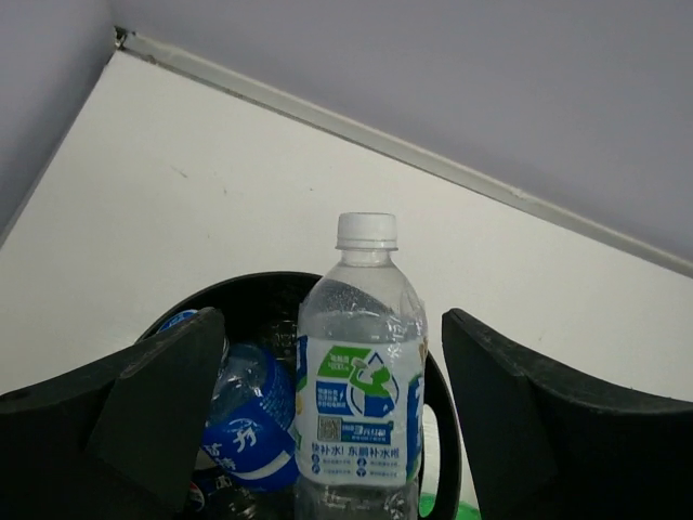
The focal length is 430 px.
<question>What's the remaining forward stroke to the bin located at (279, 300)? Use a full sentence.</question>
<answer>The forward offset of the bin located at (279, 300) from the gripper's fingertips along the tool axis is 2.8 inches.</answer>
<question>How far across, left or right, is the bottle located at (330, 326) from the jaws? Use a full sentence.</question>
<answer>The off-center distance of the bottle located at (330, 326) from the gripper centerline is 0.1 inches to the left.</answer>
<question>How far should the end effector advance along its axis to be level with the bottle located at (330, 326)? Use a full sentence.</question>
<answer>The approach depth from the fingertips to the bottle located at (330, 326) is about 0.8 inches.</answer>
<question>Which way to the bin located at (279, 300) from the tool tip, left or right? Use a full sentence.</question>
<answer>In the photo, the bin located at (279, 300) is found to the left of the gripper.</answer>
